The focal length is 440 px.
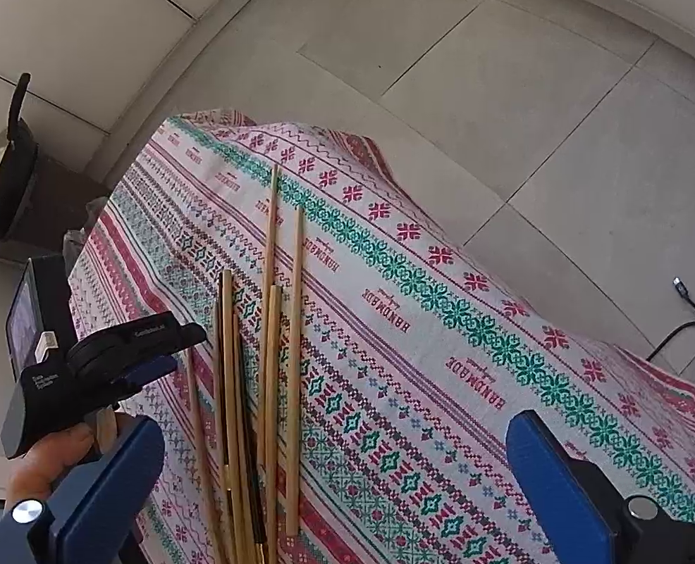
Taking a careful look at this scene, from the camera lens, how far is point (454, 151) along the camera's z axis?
1.904 feet

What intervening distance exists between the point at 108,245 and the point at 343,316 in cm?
36.3

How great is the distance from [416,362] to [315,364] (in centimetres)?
7.4

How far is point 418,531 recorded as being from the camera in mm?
217

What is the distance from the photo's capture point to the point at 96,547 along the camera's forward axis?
0.213ft

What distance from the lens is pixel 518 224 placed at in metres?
0.507

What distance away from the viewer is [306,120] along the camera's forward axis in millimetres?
756

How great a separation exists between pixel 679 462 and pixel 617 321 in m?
0.287

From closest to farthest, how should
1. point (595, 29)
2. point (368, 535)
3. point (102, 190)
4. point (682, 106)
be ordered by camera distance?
point (368, 535) < point (682, 106) < point (595, 29) < point (102, 190)

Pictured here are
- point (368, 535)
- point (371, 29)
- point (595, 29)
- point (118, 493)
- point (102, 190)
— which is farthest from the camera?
point (102, 190)

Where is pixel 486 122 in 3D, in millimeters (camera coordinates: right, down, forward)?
(197, -226, 564)

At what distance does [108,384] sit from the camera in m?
0.227

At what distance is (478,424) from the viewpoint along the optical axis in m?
0.218

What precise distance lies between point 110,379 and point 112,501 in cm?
17.8

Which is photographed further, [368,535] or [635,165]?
[635,165]

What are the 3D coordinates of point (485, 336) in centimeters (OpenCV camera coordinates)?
(7.6, 3.0, 22.9)

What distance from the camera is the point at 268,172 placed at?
1.193 feet

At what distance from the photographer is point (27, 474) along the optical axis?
17.8 cm

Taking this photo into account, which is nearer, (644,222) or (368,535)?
(368,535)

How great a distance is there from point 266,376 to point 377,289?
0.101 metres

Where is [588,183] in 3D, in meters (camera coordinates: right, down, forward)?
(0.297, -0.124, 0.468)

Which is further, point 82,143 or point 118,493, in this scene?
point 82,143

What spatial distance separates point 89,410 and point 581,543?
0.805 feet
